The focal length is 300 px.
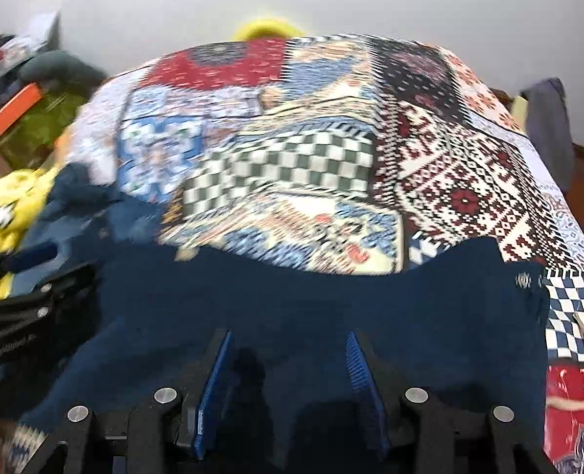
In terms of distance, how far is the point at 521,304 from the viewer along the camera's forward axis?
4.34 inches

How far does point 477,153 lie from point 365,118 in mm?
145

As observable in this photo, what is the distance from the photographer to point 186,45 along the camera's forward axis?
3.273ft

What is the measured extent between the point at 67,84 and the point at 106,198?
3.906 feet

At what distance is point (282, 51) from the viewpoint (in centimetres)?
45.6

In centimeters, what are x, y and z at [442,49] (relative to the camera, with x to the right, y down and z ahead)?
(29.7, -38.2, 46.0)

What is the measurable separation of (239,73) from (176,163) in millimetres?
185

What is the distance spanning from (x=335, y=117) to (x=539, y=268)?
246 millimetres

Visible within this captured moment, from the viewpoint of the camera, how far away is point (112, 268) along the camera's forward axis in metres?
0.19

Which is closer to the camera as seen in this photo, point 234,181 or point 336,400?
point 336,400

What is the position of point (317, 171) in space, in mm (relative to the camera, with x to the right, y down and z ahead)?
(24, -62, 282)

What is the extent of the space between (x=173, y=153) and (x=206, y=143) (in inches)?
1.92

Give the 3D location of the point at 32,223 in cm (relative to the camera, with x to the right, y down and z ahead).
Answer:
(-37.1, -3.1, 31.3)

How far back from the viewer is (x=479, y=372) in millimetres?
100

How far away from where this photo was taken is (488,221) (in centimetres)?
25.7

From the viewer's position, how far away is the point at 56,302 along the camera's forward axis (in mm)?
143

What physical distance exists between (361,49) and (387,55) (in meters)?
0.05

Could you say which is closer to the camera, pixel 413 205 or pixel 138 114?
pixel 413 205

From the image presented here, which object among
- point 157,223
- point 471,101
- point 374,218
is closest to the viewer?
point 374,218

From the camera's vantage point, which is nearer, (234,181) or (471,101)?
(234,181)

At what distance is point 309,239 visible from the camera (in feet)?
0.68

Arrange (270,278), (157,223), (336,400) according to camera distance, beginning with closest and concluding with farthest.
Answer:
(336,400), (270,278), (157,223)

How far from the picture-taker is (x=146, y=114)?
376 millimetres
